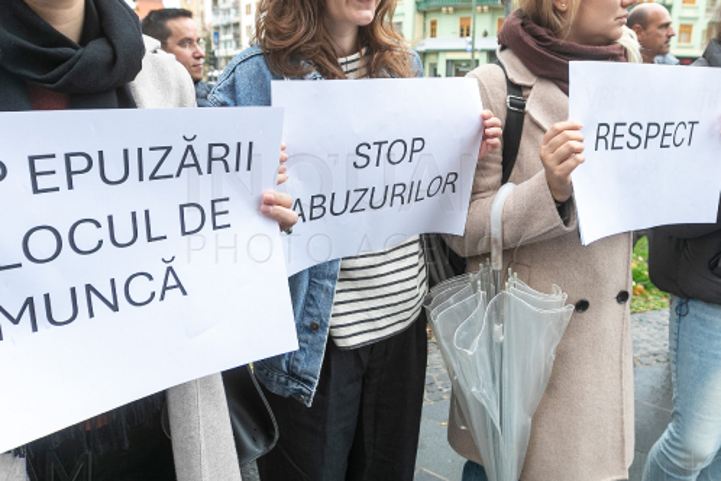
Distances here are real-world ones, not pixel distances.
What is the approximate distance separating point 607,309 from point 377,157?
2.87 feet

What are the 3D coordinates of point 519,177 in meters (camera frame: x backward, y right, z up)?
(-1.75, 0.49, 0.20)

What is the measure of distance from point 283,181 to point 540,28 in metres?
0.95

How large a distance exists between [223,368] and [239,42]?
7550cm

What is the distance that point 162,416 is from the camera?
4.62 feet

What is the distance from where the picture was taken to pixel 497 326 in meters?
1.58

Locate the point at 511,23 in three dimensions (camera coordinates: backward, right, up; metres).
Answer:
(-1.75, 0.47, 0.68)

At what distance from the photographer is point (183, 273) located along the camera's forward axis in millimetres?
1226

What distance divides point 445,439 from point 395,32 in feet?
7.76

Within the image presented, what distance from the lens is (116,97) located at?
4.01 ft

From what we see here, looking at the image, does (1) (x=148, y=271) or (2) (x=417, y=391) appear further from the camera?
(2) (x=417, y=391)

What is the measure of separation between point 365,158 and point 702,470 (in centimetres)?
196

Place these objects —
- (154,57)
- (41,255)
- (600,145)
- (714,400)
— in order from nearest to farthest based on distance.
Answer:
1. (41,255)
2. (154,57)
3. (600,145)
4. (714,400)

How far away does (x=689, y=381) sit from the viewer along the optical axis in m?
2.11

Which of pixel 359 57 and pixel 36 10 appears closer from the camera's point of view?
pixel 36 10

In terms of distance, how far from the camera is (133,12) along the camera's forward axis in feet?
4.19

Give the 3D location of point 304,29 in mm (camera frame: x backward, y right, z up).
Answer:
(-1540, -155, 586)

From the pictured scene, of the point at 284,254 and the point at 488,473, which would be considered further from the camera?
the point at 488,473

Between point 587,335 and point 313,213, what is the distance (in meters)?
0.94

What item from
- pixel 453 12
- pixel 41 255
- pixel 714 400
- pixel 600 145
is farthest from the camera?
pixel 453 12

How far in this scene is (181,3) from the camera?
74.0m

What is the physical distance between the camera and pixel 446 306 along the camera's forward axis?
156 cm

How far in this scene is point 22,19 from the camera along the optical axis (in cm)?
105
